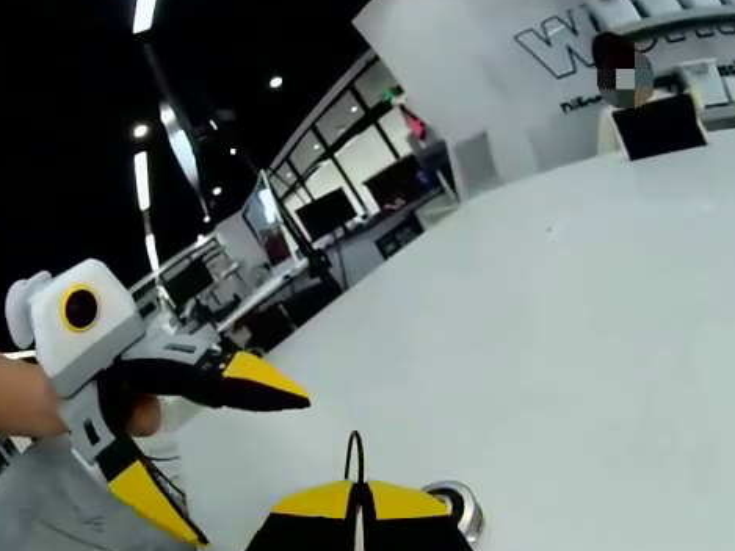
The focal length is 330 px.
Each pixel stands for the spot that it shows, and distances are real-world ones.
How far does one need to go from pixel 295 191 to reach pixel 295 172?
0.275 m

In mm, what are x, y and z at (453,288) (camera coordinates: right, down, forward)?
(117, 17, 442)

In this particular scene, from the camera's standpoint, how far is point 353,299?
66.6 centimetres

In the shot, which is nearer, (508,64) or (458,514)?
(458,514)

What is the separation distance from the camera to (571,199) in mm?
520

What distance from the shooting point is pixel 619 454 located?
0.116 m

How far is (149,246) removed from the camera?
380.4 cm

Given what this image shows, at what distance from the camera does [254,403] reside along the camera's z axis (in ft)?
0.504

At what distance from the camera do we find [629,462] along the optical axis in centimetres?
10.8

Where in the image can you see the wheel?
[455, 504]

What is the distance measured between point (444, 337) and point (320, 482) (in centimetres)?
19.1

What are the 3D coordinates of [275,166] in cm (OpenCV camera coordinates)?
(-128.3, -156.2, 438.7)

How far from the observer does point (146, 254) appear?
4.010 metres

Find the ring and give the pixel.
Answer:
(354, 457)

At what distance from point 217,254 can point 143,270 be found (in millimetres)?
1158

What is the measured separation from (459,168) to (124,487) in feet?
5.547

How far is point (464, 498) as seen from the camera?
0.130 m

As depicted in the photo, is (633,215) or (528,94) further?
(528,94)

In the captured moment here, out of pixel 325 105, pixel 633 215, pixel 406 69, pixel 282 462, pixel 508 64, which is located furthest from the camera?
pixel 325 105
